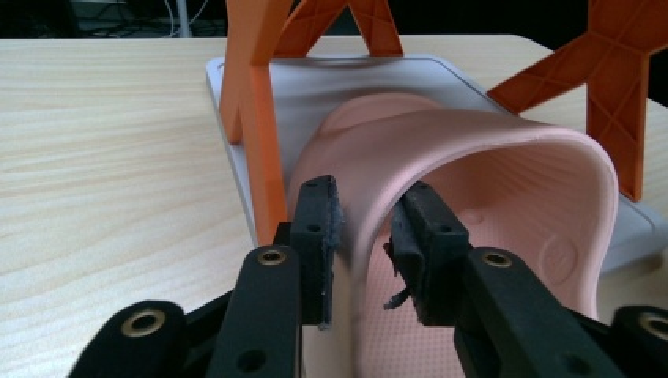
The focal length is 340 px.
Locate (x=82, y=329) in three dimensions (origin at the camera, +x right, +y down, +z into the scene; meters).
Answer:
(-0.096, 0.054, 0.130)

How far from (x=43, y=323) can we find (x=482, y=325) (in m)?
0.16

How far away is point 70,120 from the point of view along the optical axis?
21.9 centimetres

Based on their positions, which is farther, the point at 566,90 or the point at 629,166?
the point at 566,90

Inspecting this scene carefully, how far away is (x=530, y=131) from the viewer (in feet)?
0.35

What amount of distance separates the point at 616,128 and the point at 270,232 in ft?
0.78

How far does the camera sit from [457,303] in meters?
0.08

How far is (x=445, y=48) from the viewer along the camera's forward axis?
1.403 feet

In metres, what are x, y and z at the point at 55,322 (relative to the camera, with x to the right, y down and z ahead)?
(-0.107, 0.051, 0.131)

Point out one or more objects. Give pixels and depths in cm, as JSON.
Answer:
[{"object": "grey base plate", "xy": [331, 87], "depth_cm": 28.1}]

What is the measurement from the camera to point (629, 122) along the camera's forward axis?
215 mm

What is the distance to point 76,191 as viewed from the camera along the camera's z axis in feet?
0.58

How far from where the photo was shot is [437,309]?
0.08 meters

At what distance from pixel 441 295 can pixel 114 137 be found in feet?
0.72

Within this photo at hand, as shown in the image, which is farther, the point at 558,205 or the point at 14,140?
the point at 14,140

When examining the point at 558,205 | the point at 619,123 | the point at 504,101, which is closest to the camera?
the point at 558,205

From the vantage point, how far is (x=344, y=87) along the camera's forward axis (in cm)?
28.5

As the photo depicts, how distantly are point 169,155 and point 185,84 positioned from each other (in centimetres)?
9.2
